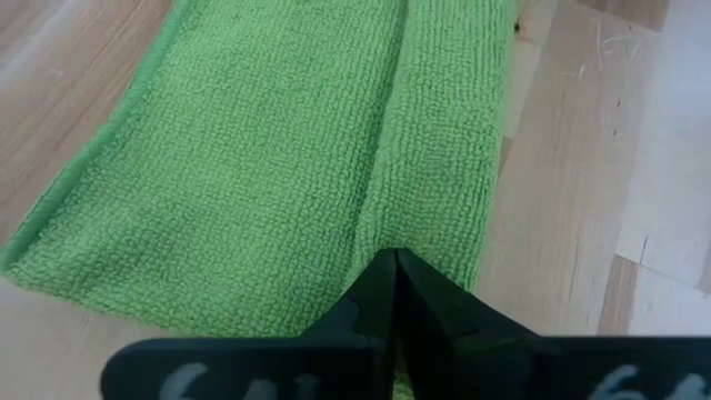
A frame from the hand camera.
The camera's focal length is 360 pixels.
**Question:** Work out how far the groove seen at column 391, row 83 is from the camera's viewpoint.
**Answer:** Maybe 125 millimeters.

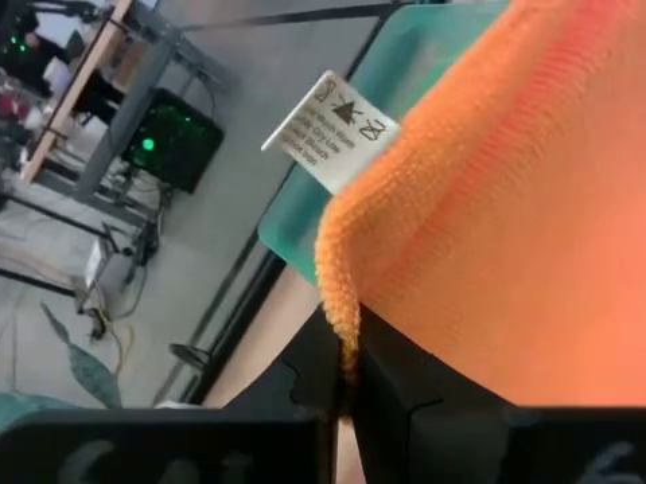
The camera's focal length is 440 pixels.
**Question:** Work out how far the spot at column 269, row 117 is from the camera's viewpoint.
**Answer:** Maybe 2471 millimeters.

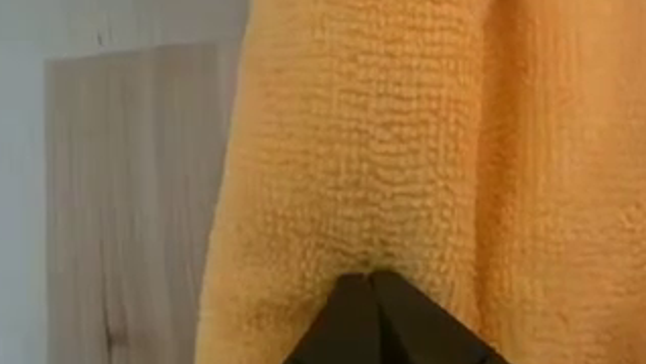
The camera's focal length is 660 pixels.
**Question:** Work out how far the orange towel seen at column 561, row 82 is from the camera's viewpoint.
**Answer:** Maybe 119 millimeters.

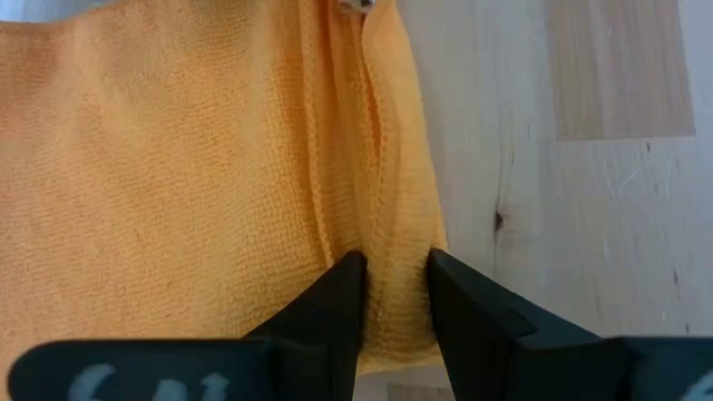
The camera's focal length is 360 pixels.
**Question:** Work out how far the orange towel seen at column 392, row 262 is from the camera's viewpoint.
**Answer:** Maybe 97 millimeters.

